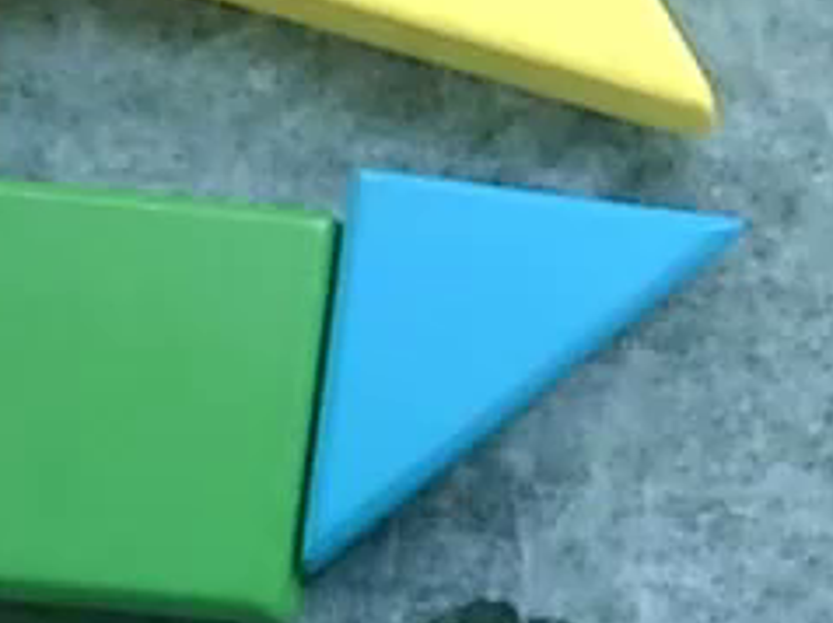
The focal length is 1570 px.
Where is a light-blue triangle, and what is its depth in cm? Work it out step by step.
Position in the image: (463, 327)
Endpoints: (354, 181), (527, 402)
Apparent size = √((527 - 354)² + (402 - 181)²) = 281 px
Real size ≈ 2.5 cm
Depth = focal length × real size / apparent size = 1570 × 2.5 / 281 = 14.0 cm
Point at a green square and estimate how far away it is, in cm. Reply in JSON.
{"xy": [99, 404], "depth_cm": 13.3}
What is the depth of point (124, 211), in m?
0.14
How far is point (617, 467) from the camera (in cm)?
14.3
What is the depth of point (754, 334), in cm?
14.6
